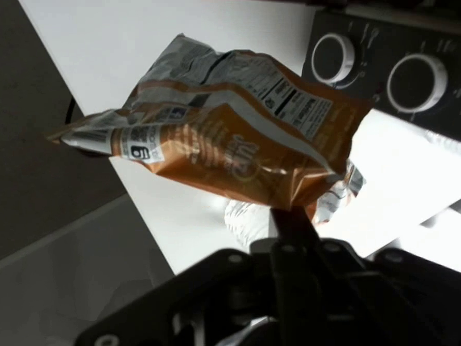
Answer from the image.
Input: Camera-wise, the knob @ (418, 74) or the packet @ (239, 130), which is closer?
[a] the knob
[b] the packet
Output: b
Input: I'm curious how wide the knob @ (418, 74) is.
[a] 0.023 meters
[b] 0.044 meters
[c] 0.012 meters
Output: b
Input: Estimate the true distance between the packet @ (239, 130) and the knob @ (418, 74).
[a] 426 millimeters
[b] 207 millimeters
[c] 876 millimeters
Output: b
